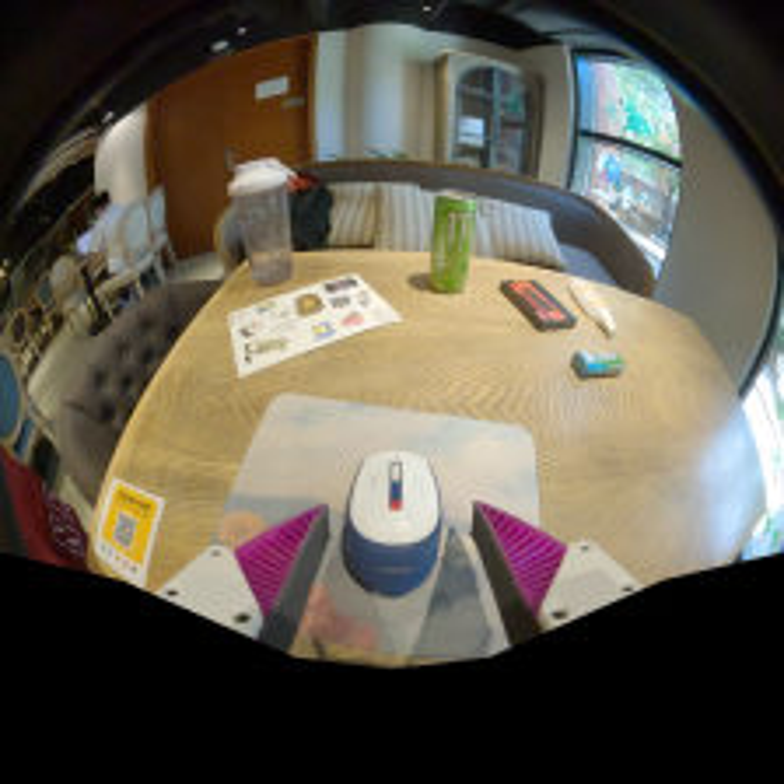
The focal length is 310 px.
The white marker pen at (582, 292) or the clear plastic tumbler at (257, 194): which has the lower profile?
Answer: the white marker pen
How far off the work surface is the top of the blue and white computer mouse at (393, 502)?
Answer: ~5 cm
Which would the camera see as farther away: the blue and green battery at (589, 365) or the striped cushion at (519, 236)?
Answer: the striped cushion
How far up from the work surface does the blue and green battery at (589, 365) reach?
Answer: ~2 cm
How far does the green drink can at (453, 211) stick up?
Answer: ~15 cm
